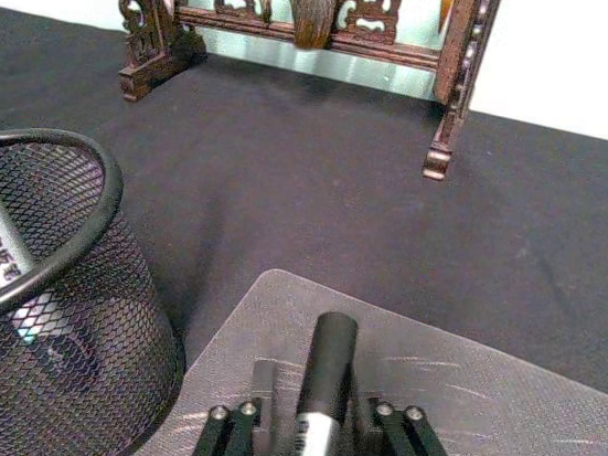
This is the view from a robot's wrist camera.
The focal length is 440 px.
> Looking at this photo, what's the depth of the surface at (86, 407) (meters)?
0.136
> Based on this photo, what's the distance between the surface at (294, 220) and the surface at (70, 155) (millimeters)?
134
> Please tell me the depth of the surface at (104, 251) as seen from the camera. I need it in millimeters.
120
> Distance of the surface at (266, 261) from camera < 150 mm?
no
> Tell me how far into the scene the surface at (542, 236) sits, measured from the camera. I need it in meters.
0.246
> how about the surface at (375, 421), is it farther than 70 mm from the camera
yes
